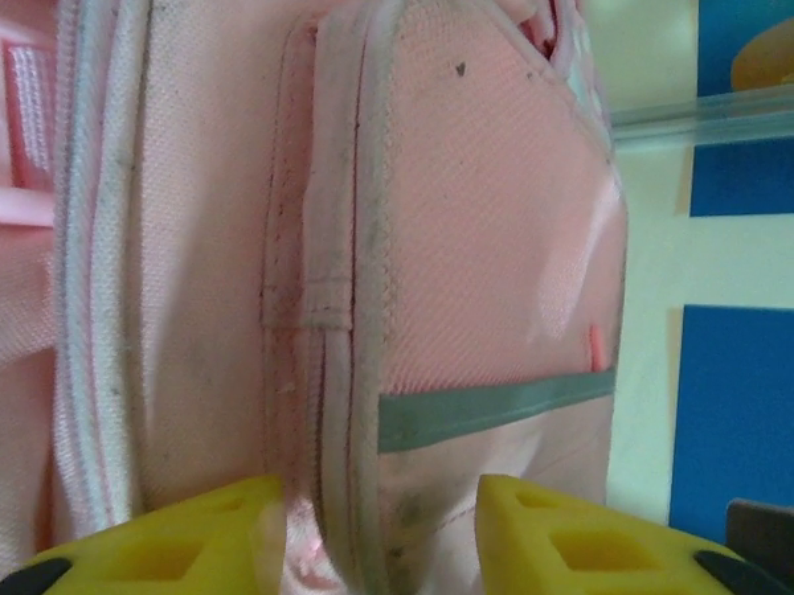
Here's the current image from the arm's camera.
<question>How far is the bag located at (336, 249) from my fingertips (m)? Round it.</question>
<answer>0.05 metres</answer>
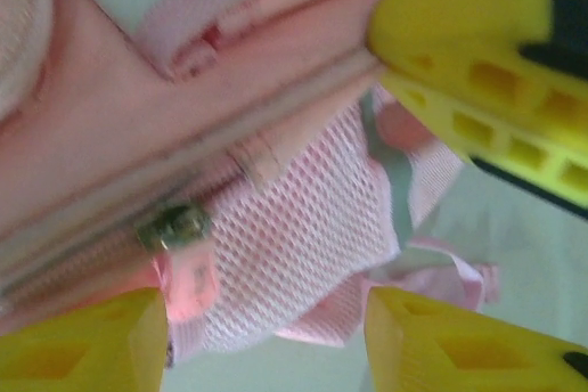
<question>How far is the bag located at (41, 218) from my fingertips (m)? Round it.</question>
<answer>0.05 metres</answer>
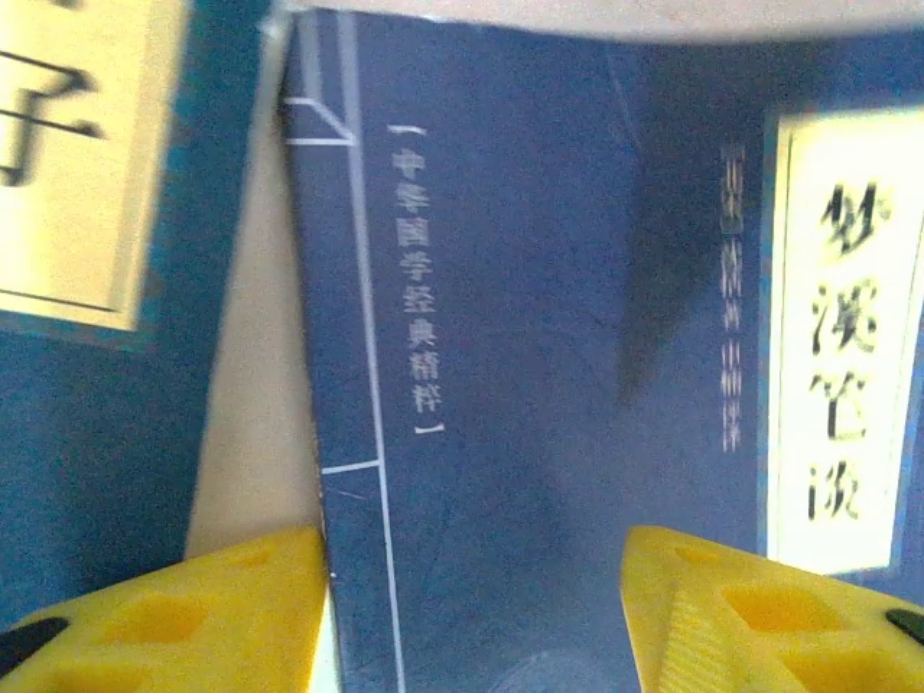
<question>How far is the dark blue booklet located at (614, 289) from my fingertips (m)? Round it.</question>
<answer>0.05 metres</answer>
